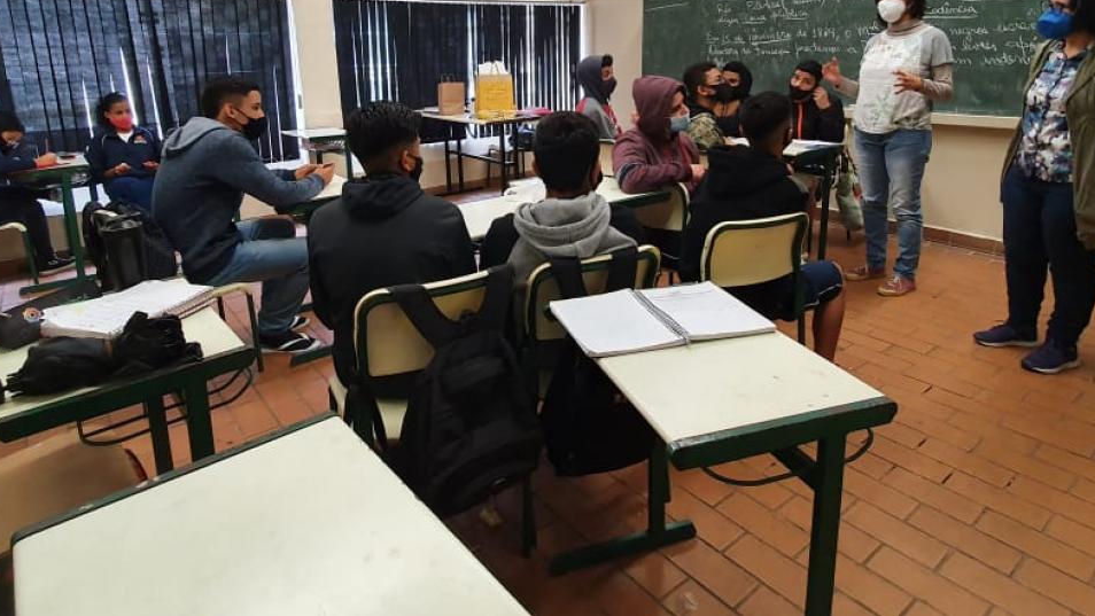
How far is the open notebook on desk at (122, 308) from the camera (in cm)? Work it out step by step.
Opposite edges: (42, 335), (213, 288)
Physical size ≈ 38.7 cm
Size in pixels = √((213 - 42)² + (335 - 288)²) = 177 px
Focal length ≈ 710 px
Distance = focal length × physical size / size in pixels = 710 × 38.7 / 177 = 155.2 cm
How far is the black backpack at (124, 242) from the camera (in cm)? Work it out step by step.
Opposite edges: (86, 252), (174, 252)
Physical size ≈ 25.8 cm
Size in pixels = 174 - 86 = 88 px
Distance = focal length × physical size / size in pixels = 710 × 25.8 / 88 = 208.2 cm
